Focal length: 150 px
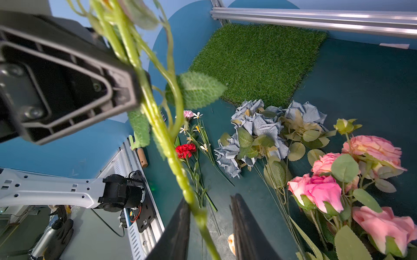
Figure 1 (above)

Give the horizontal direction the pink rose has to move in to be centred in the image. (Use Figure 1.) left
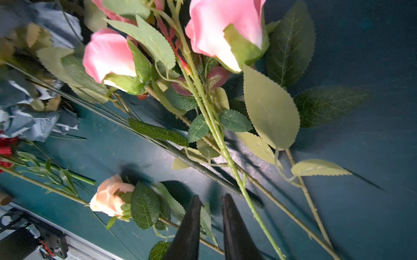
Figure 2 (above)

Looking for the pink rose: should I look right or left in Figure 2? left
